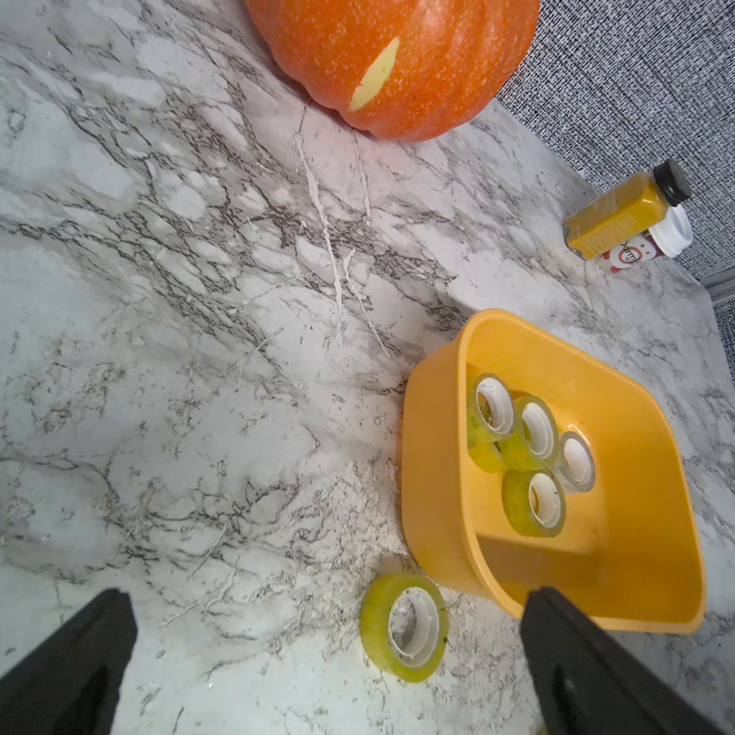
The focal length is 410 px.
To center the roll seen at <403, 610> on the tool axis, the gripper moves 46 millimetres to the right and 123 millimetres down.
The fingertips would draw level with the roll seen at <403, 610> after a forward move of 85 millimetres.
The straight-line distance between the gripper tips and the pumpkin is 275 millimetres.
